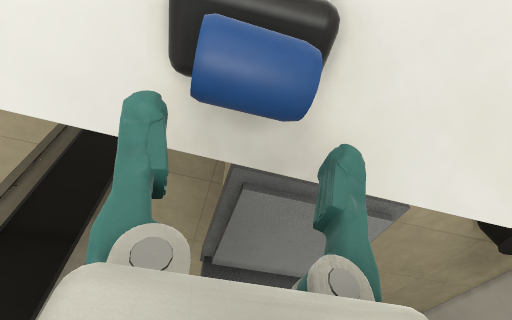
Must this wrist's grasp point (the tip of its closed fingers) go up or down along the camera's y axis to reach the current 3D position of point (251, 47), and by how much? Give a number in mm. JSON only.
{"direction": "up", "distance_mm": 41}

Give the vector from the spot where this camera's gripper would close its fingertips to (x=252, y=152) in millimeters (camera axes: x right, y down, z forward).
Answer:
(-1, 3, 122)

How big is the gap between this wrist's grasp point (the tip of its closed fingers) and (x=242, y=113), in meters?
0.098

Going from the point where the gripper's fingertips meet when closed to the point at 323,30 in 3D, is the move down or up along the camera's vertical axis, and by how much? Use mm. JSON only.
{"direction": "up", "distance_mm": 62}

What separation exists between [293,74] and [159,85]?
11.8 cm

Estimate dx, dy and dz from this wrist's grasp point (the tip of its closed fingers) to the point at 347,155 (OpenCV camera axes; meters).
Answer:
(0.042, 0.008, -0.008)

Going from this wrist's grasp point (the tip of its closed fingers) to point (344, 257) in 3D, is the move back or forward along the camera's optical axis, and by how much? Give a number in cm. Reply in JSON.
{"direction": "back", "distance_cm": 4.1}

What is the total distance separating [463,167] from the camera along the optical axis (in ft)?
0.837

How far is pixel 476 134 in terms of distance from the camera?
0.751ft

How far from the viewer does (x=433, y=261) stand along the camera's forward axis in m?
1.948

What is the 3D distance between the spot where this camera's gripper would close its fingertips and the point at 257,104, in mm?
21

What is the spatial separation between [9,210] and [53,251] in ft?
0.367

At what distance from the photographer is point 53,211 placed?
18.33 inches

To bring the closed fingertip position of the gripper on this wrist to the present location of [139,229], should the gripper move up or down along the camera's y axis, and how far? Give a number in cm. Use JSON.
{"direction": "down", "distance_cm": 2.7}

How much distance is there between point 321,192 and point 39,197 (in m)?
0.551

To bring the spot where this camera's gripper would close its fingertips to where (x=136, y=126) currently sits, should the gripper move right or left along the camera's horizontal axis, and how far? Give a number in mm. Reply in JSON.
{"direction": "left", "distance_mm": 39}

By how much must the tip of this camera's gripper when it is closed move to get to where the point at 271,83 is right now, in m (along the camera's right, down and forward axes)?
(0.010, -0.026, 0.003)

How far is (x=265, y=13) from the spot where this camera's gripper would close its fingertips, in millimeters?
73

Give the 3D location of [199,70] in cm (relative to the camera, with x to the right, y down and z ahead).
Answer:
(-2.6, -4.1, 12.1)

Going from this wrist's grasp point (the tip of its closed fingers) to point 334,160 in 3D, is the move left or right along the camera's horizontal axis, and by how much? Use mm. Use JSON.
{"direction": "right", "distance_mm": 37}
